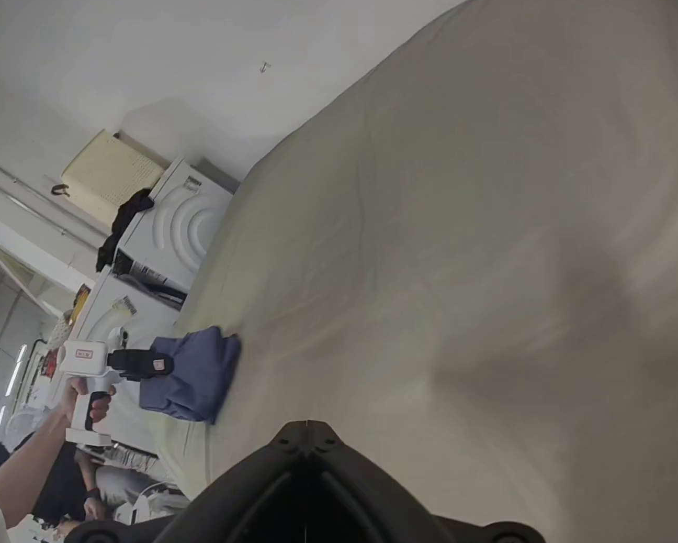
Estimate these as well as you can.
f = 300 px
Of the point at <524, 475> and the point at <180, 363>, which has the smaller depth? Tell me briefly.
Pretty sure it's the point at <524, 475>.

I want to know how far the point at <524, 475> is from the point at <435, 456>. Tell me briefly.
It comes to 0.06m.

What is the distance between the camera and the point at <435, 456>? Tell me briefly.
Roughly 0.15m.

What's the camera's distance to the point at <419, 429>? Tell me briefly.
Maybe 0.17m.

